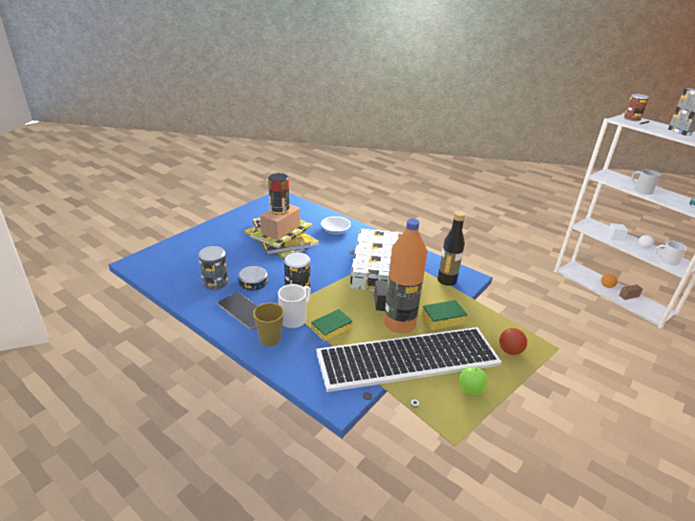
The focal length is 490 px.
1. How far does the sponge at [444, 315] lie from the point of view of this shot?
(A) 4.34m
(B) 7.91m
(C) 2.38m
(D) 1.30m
D
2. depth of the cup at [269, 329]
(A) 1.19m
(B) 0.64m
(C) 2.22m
A
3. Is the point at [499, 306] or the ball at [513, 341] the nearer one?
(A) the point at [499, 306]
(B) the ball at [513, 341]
B
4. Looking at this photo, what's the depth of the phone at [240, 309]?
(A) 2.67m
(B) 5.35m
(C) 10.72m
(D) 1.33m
D
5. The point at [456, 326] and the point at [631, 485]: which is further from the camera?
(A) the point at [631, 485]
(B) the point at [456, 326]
A
